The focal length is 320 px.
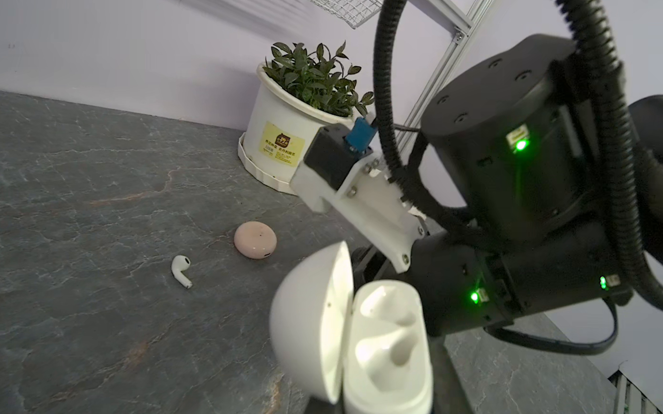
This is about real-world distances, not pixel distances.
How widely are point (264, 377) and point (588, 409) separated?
1.664 feet

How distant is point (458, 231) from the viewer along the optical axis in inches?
6.14

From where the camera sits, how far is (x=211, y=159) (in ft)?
1.707

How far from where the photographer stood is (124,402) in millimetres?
260

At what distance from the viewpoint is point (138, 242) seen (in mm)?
361

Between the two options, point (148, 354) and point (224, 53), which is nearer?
point (148, 354)

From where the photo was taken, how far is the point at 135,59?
50.9 centimetres

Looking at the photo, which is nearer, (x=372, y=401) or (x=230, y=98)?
(x=372, y=401)

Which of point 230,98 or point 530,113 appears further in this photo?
point 230,98

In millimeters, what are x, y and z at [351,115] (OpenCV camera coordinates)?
(35, -138, 506)

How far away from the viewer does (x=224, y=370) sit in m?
0.301

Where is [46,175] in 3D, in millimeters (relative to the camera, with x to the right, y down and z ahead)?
(-286, -32, 375)

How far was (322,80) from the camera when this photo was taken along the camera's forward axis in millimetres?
472

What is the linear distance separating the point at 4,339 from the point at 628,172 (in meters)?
0.372

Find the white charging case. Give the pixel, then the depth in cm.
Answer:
[386, 346], 7.1 cm

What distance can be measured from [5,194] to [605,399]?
0.841 metres

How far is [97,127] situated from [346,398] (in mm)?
516

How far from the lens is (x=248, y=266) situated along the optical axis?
0.395 m
